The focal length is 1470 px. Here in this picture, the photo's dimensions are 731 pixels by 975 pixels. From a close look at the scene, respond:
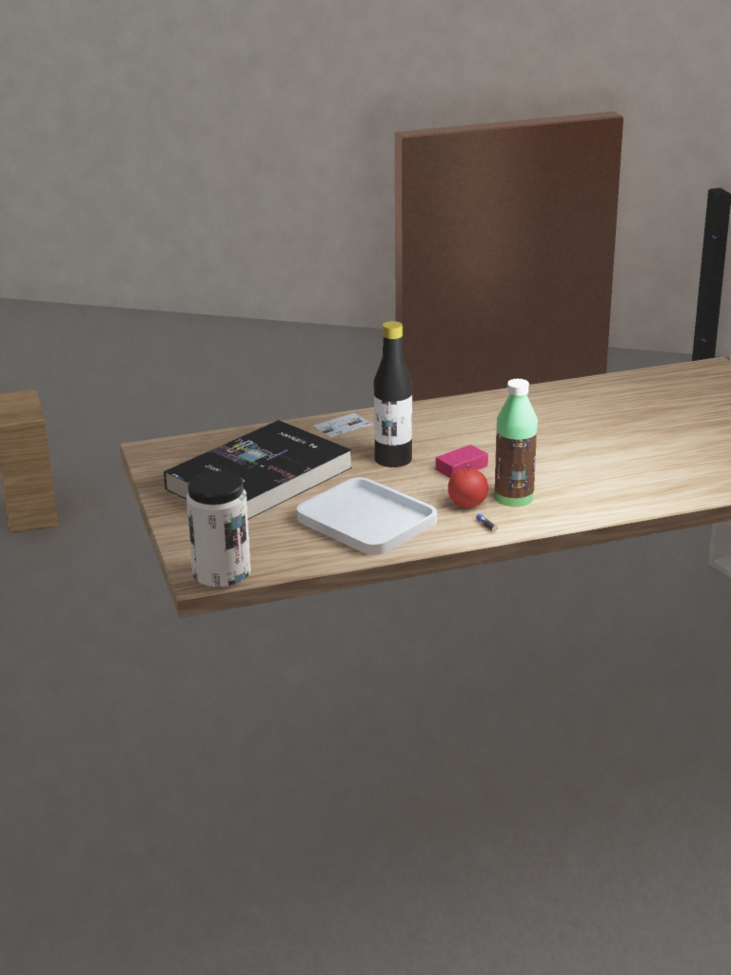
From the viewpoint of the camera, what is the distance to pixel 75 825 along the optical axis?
2.730m

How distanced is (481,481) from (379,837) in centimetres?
83.5

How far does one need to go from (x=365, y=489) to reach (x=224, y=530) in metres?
0.351

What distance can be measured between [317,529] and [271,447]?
0.232 m

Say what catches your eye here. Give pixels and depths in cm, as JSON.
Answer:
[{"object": "book", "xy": [267, 465], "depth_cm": 227.6}]

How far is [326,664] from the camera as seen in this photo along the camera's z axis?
10.430ft

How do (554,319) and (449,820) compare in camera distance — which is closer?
(449,820)

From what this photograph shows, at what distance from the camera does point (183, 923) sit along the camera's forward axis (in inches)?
98.59

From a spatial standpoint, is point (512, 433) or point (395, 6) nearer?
point (512, 433)

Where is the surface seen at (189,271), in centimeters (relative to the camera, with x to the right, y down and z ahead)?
(-59.7, -73.3, 498.0)

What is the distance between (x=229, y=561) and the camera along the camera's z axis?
1997 millimetres

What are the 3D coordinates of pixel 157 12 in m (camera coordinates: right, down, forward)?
(-0.652, -1.487, 4.593)

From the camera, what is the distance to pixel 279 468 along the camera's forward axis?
2.264 m

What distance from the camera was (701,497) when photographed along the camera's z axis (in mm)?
2230

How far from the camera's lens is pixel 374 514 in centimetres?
219.2

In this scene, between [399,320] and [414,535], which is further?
[399,320]

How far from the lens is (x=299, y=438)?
2.358m

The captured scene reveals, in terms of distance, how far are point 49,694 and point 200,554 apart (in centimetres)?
123.4
